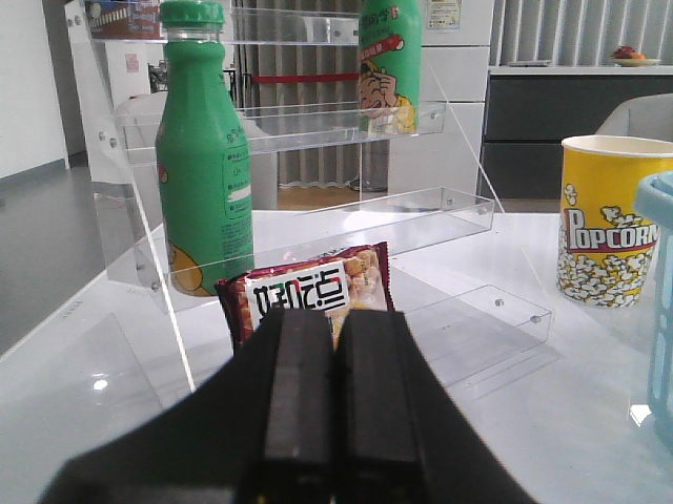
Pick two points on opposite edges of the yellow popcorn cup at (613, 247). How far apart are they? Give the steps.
True size ~ 19.2 cm
Edge pixels: (611, 307), (617, 137)
Size in the image = sqrt((617 - 611)**2 + (307 - 137)**2) = 170 px
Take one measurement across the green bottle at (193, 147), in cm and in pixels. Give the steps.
True size ~ 6.4 cm
Edge pixels: (156, 149), (250, 145)
Size in the image = sqrt((250 - 156)**2 + (149 - 145)**2) = 94 px
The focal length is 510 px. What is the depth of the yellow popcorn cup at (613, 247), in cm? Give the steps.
Distance = focal length * true size / size in the image = 510 * 19.2 / 170 = 57.6 cm
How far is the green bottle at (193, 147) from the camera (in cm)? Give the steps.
Distance = focal length * true size / size in the image = 510 * 6.4 / 94 = 34.7 cm
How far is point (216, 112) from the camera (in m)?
0.35
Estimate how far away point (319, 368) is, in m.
0.09
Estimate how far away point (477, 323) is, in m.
0.55
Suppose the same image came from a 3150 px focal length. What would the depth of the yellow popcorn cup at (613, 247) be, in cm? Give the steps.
Distance = focal length * true size / size in the image = 3150 * 19.2 / 170 = 355.8 cm
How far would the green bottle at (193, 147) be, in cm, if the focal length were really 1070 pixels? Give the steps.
Distance = focal length * true size / size in the image = 1070 * 6.4 / 94 = 72.9 cm
